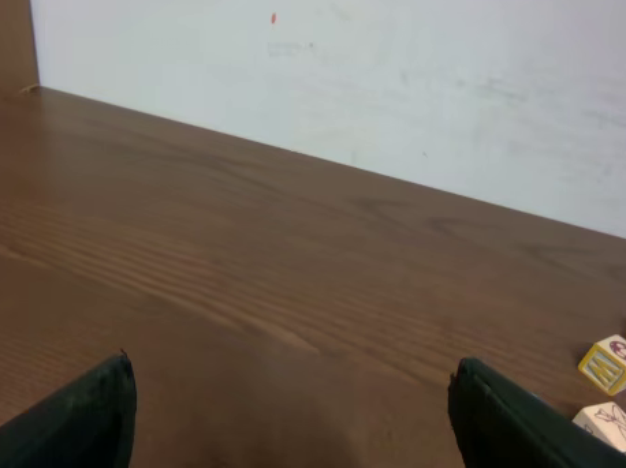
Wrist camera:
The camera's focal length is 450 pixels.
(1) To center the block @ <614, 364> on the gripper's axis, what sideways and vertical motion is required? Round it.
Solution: right 9 inches, down 7 inches
